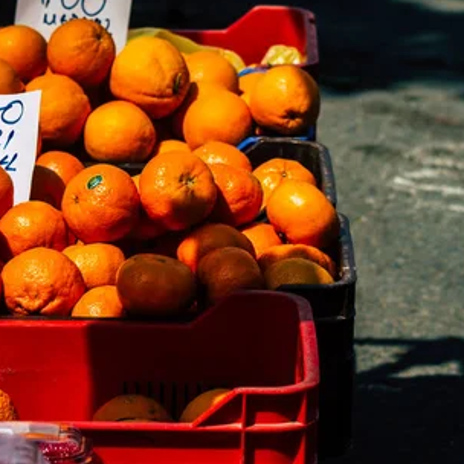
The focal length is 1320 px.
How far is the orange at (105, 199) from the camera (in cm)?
257.8
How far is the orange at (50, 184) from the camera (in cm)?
280.5
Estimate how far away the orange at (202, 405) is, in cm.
215.4
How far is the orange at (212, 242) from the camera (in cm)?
257.4
